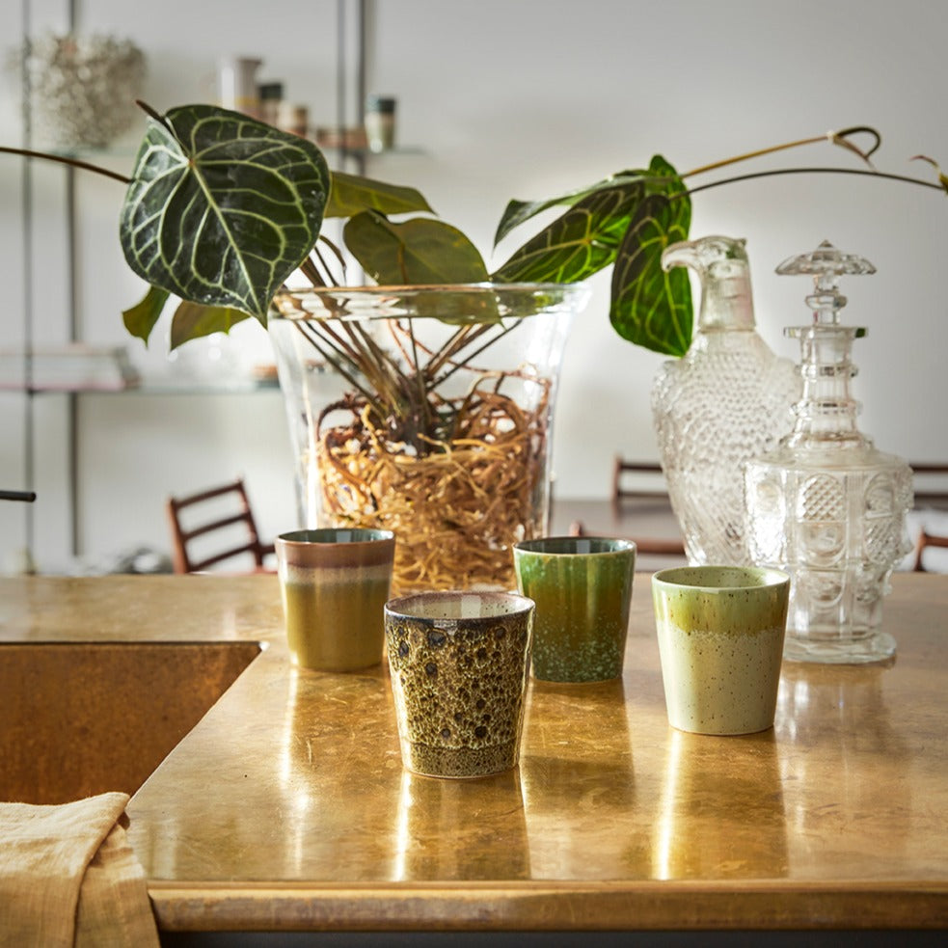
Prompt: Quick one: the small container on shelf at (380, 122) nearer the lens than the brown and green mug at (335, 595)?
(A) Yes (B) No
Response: (B)

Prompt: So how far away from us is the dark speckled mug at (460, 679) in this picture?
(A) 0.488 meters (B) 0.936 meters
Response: (B)

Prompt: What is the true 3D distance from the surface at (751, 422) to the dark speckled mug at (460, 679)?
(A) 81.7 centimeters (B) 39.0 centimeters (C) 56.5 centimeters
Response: (B)

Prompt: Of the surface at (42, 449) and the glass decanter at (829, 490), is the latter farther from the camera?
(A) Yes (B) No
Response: (B)

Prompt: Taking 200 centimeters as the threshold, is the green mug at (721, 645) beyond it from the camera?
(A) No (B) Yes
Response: (A)

